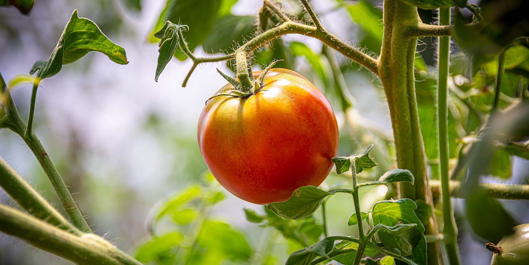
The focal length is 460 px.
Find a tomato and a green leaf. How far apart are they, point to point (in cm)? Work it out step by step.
Tomato: pixel (269, 138), depth ≈ 22.2 cm
Green leaf: pixel (78, 46), depth ≈ 26.1 cm
Gap across the image ≈ 12.1 cm
Depth gap = 26.1 − 22.2 = 3.9 cm
Total distance = √(gap across the image² + depth gap²) = √(12.1² + 3.9²) = 12.7 cm
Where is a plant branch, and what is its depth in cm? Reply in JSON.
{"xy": [285, 31], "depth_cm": 25.2}
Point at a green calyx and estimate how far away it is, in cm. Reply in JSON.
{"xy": [245, 87], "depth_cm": 23.7}
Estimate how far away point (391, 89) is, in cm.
25.7
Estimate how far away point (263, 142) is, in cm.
22.3
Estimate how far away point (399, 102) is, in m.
0.256
